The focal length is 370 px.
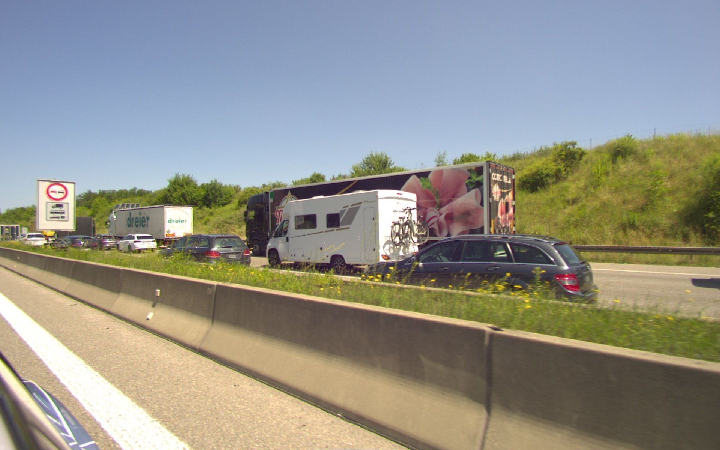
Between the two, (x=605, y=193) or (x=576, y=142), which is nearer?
(x=605, y=193)

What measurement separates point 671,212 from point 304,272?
64.6 ft

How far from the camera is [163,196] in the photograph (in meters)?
67.9

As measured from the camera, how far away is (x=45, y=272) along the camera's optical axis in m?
11.3

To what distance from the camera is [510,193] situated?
48.8 ft

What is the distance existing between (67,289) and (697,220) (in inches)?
1010

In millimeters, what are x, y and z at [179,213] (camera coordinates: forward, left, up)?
(34024, 15950, 897)

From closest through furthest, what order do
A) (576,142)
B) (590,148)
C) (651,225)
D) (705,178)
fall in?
(651,225) → (705,178) → (576,142) → (590,148)

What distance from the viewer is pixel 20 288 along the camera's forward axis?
10.3m

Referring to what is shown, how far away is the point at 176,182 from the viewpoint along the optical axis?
228ft

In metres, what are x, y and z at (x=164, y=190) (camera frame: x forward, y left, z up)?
(76.43, 38.86, 6.54)

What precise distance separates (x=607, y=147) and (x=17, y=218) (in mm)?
34537

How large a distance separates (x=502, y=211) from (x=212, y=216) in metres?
50.5

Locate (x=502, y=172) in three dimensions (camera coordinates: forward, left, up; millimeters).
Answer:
(14264, -5659, 1890)

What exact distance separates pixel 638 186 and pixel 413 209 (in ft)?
60.4

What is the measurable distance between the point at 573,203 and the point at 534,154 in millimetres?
10449

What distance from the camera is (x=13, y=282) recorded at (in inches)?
455

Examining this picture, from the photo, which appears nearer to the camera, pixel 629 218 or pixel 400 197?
pixel 400 197

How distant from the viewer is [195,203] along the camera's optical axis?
62.5 m

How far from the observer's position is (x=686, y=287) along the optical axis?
3114mm

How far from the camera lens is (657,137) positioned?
1083 inches

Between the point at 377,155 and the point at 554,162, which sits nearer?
the point at 554,162

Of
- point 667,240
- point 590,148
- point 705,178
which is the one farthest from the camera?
point 590,148
